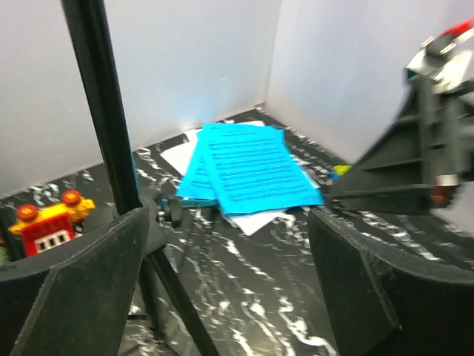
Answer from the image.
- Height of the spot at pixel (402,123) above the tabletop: 0.30 m
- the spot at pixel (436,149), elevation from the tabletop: 0.29 m
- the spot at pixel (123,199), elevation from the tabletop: 0.26 m
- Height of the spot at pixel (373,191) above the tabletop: 0.25 m
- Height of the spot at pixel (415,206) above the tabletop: 0.22 m
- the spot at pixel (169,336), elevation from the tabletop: 0.00 m
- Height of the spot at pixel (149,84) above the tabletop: 0.14 m
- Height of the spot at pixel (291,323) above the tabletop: 0.00 m
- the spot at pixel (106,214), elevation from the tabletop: 0.23 m
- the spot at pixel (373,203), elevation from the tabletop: 0.20 m
